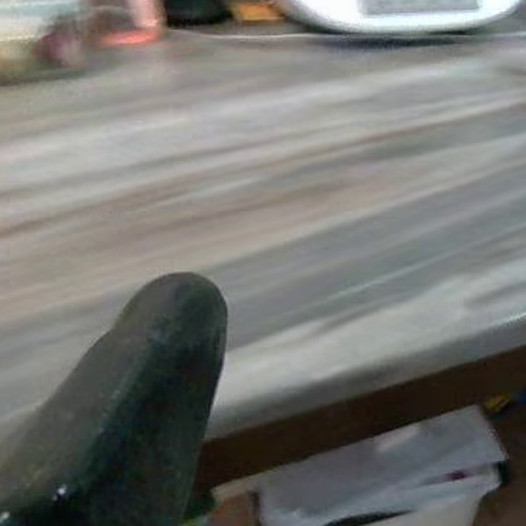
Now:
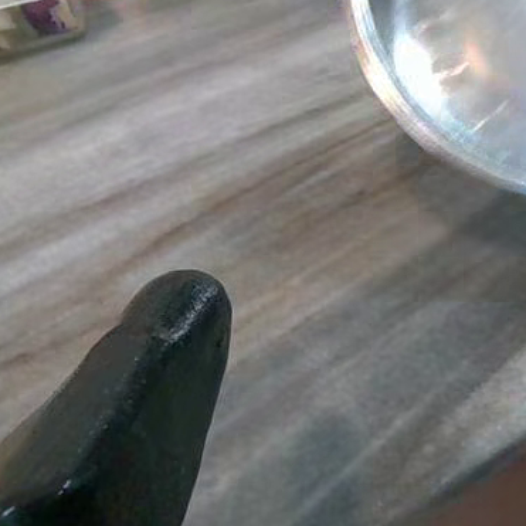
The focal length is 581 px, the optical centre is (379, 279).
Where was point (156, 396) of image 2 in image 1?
on the gripper
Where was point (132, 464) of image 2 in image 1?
on the gripper
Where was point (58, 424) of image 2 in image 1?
on the gripper
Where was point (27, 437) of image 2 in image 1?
on the gripper
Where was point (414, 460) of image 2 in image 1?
out of view
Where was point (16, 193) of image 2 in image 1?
out of view
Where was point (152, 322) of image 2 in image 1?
on the gripper
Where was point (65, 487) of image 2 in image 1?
on the gripper
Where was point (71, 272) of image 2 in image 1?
out of view
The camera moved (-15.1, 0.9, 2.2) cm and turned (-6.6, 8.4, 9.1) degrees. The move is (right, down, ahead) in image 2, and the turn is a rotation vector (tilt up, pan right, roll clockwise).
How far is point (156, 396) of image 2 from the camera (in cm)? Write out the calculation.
In image 1: it moves with the camera, so can't triangulate
Depth ≈ 6.8 cm
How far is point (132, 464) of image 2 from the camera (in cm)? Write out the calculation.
In image 1: it moves with the camera, so can't triangulate
Depth ≈ 6.3 cm
